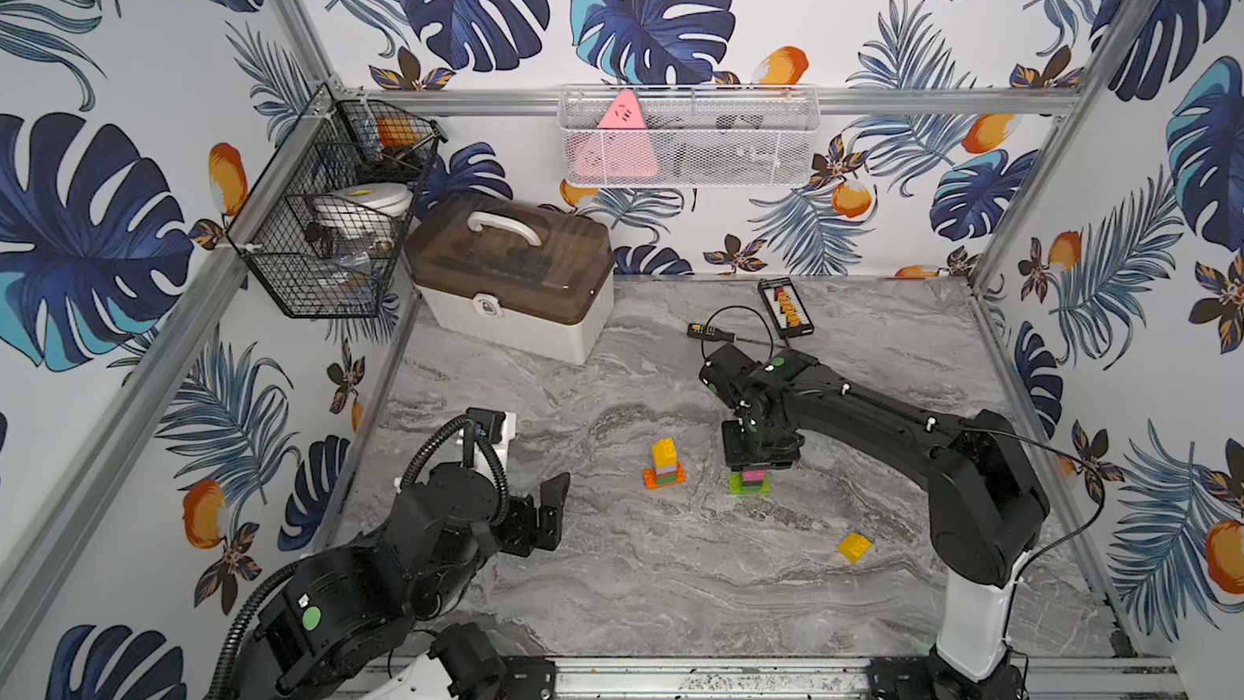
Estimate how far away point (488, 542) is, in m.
0.541
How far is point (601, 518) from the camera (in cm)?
91.2
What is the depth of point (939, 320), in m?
1.170
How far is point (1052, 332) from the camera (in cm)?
104.7
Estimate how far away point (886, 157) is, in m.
1.043
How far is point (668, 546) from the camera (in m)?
0.886
